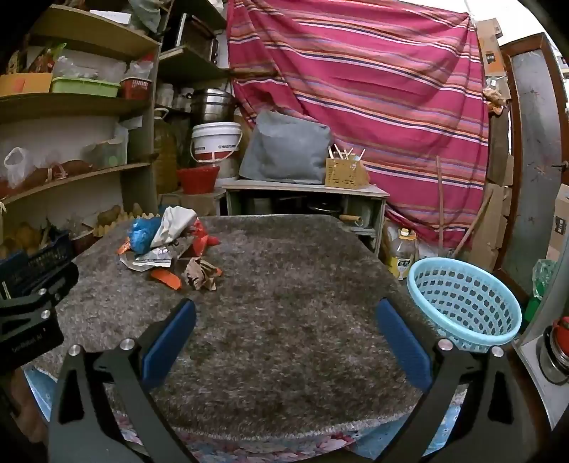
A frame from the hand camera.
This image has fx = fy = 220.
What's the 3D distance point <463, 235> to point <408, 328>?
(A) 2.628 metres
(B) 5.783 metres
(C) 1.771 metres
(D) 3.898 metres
C
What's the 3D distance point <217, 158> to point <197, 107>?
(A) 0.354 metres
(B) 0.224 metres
A
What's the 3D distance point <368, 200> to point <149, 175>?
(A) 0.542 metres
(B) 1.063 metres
B
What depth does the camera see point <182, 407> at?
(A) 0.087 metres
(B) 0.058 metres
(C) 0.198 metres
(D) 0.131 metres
D
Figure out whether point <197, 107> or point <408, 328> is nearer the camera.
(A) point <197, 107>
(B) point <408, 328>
B
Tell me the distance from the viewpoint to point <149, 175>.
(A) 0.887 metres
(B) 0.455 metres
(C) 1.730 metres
A
